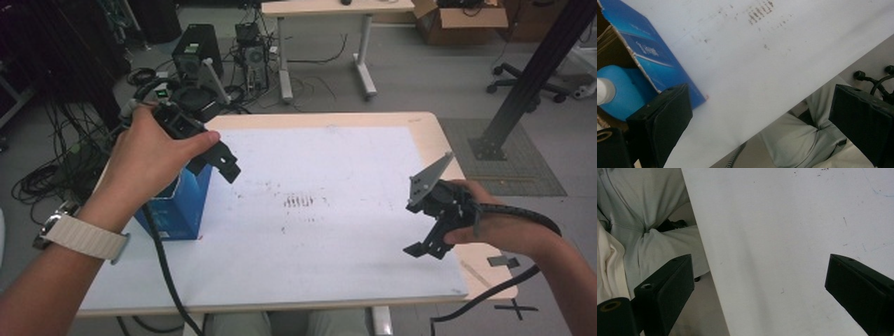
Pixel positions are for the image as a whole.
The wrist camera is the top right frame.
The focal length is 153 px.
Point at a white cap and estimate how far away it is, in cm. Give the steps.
Pixel: (604, 91)
Edge pixels: (606, 78), (606, 103)
Size in the image = 103 − 78 = 25 px
Real size ≈ 3.0 cm
Depth = focal length × real size / size in the image = 153 × 3.0 / 25 = 18.4 cm
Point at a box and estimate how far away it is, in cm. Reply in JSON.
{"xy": [650, 55], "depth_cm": 24.5}
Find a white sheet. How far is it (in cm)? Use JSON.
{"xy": [744, 63], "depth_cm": 37.1}
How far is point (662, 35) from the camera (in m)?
0.362
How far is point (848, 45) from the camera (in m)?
0.377
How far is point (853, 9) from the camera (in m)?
0.373
